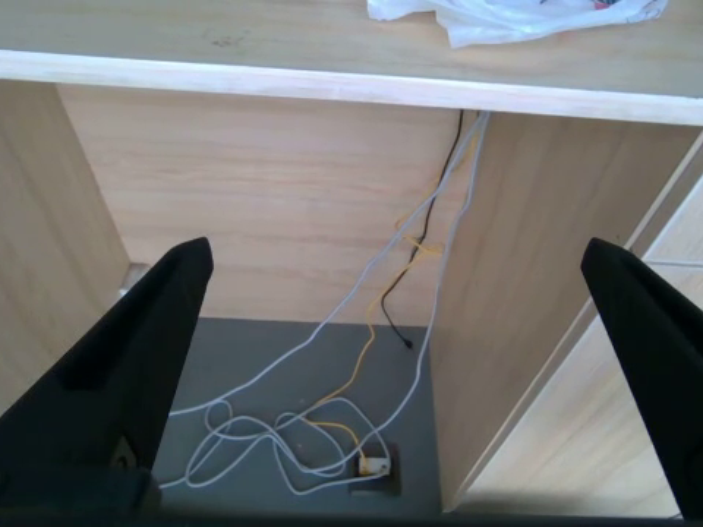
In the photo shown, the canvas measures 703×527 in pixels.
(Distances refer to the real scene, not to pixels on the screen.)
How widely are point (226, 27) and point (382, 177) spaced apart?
70.3cm

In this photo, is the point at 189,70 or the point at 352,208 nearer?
the point at 189,70

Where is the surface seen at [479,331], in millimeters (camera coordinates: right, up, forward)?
(226, -119, 839)

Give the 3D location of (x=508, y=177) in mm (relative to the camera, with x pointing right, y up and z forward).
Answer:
(243, 131, 737)

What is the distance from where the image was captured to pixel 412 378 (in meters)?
1.226

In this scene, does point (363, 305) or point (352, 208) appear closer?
point (352, 208)

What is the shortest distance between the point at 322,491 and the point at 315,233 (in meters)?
0.570

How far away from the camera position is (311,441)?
1.130 m

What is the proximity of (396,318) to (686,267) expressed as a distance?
37.39 inches

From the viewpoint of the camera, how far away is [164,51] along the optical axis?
24.7 cm

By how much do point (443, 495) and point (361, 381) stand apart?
12.85 inches

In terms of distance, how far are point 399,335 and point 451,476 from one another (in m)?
0.416

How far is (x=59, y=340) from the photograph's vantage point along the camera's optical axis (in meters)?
0.911

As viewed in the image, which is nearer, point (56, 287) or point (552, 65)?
point (552, 65)

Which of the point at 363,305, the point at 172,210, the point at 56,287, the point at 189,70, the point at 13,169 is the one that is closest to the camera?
the point at 189,70

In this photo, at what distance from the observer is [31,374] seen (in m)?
0.840

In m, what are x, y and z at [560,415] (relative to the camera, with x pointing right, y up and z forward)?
(0.261, -0.189, 0.592)

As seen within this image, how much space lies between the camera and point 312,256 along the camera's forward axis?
3.757 feet

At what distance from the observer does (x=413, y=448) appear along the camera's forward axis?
1120mm

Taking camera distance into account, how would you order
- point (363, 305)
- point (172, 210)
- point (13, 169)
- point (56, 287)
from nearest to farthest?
point (13, 169)
point (56, 287)
point (172, 210)
point (363, 305)

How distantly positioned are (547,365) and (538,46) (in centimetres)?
37.9

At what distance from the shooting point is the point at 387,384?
1.215 meters

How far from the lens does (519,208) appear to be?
0.691 meters
